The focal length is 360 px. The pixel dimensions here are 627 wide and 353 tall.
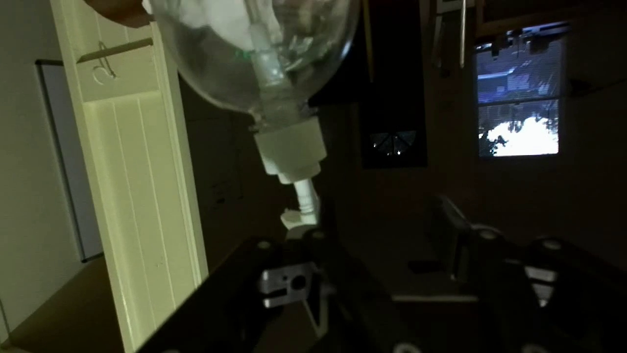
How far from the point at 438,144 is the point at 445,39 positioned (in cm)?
110.4

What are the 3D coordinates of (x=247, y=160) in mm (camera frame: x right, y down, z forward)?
(-538, -137, 2801)

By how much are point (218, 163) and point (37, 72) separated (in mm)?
1177

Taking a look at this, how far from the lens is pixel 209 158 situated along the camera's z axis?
2359mm

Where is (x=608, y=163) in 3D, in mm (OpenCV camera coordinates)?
(2868, -149, 3536)

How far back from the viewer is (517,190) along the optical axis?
385.5 cm

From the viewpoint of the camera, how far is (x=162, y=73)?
27.73 inches

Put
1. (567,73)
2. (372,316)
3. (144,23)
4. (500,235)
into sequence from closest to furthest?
(372,316)
(500,235)
(144,23)
(567,73)

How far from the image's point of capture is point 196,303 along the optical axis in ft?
0.298

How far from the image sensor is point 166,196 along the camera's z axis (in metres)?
0.765

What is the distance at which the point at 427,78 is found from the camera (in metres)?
3.884

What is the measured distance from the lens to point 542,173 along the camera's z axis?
3.749 meters

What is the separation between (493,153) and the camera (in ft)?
12.632

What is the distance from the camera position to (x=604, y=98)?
11.325ft

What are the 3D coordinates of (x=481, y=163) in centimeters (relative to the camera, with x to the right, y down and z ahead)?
(179.1, -16.5, 390.3)

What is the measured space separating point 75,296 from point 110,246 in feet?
2.701

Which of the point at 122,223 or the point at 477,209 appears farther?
the point at 477,209

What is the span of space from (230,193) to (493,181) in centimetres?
286.8

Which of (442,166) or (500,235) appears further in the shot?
(442,166)

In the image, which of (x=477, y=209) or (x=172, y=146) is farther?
(x=477, y=209)

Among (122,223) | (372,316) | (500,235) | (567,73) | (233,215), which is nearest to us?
(372,316)

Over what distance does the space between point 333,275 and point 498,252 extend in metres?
0.055

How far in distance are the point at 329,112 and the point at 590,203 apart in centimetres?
281.4
